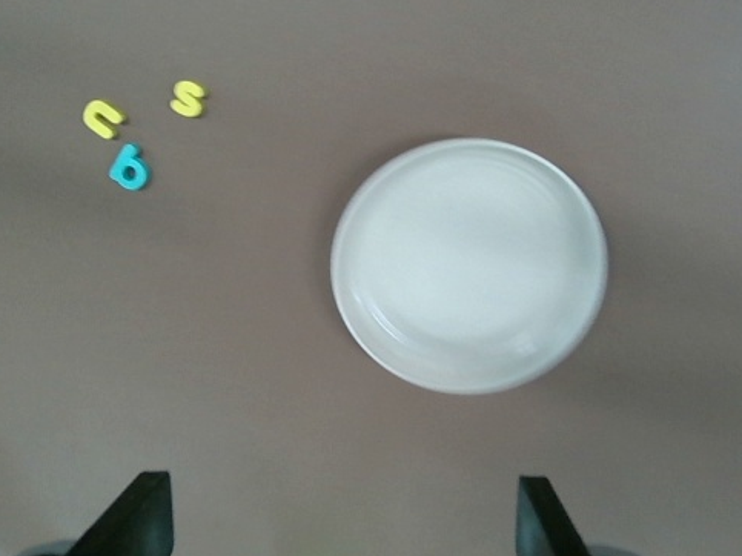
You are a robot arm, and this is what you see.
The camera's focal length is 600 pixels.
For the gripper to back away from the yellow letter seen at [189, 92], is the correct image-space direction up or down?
Down
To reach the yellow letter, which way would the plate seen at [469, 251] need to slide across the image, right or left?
Left
